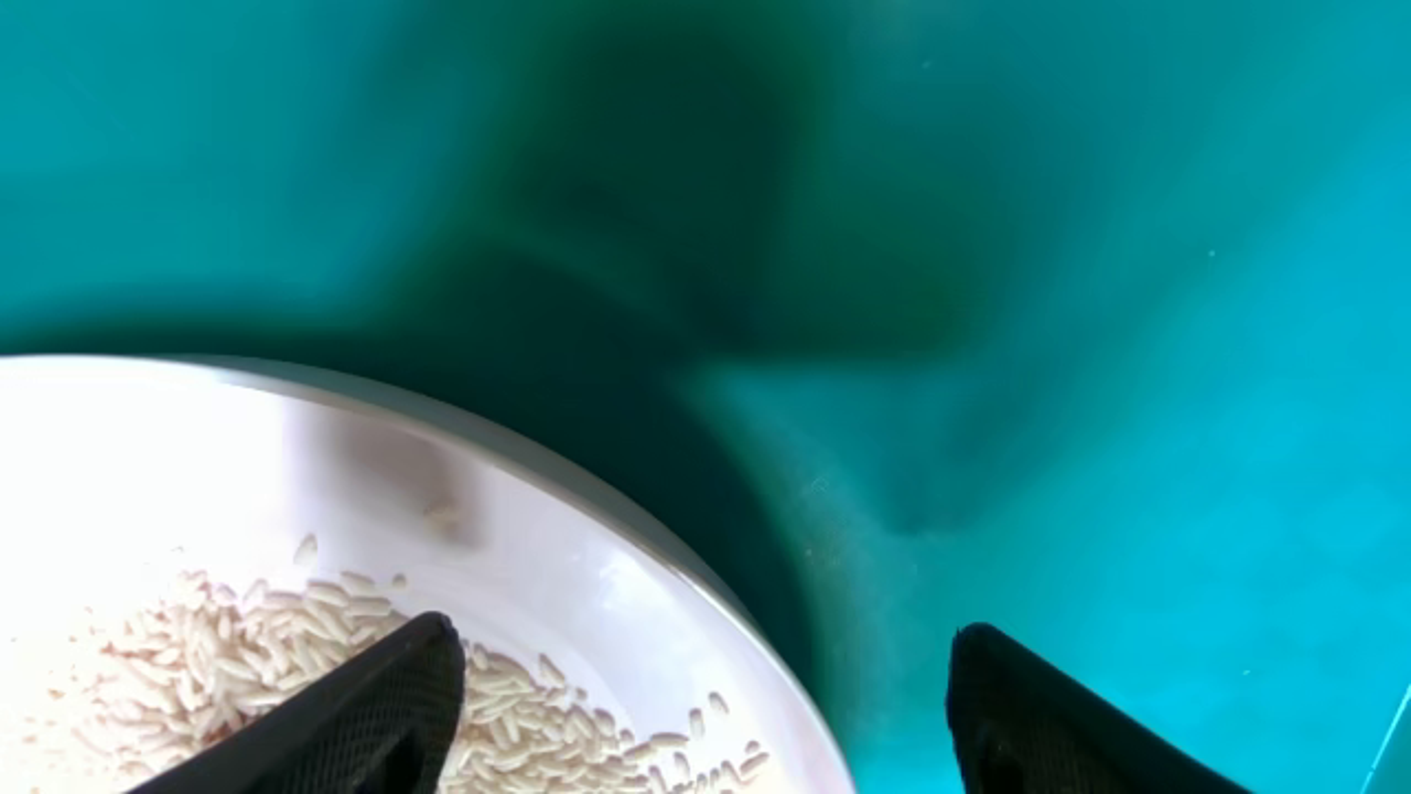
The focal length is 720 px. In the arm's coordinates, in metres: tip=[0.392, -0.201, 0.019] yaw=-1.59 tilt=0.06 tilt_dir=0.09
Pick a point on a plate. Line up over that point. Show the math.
Plate: at (334, 508)
Where the gripper would land: (701, 590)
Gap right in the image ≈ -0.053 m
Gap up in the image ≈ 0.013 m
Image right, in the arm's axes = (cos(yaw), sin(yaw)) = (cos(-1.59), sin(-1.59)) = (-0.019, -1.000)
Image up, in the arm's axes = (-sin(yaw), cos(yaw)) = (1.000, -0.019)
Move = gap right × image right + gap up × image up = -0.053 × (-0.019, -1.000) + 0.013 × (1.000, -0.019) = (0.014, 0.053) m
New position = tip + move = (0.392, -0.201) + (0.014, 0.053) = (0.406, -0.148) m
Length of the move = √(0.014² + 0.053²) = 0.055 m
Lined up already (within 0.02 m)? 0.055 ≥ 0.02, so no
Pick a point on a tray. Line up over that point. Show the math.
Tray: at (1103, 331)
Where the gripper would land: (701, 590)
Gap right in the image ≈ 0.054 m
Gap up in the image ≈ 0.039 m
Image right, in the arm's axes = (cos(yaw), sin(yaw)) = (cos(-1.59), sin(-1.59)) = (-0.019, -1.000)
Image up, in the arm's axes = (-sin(yaw), cos(yaw)) = (1.000, -0.019)
Move = gap right × image right + gap up × image up = 0.054 × (-0.019, -1.000) + 0.039 × (1.000, -0.019) = (0.038, -0.055) m
New position = tip + move = (0.392, -0.201) + (0.038, -0.055) = (0.430, -0.256) m
Length of the move = √(0.038² + (-0.055)²) = 0.067 m
Lined up already (within 0.02 m)? 0.067 ≥ 0.02, so no
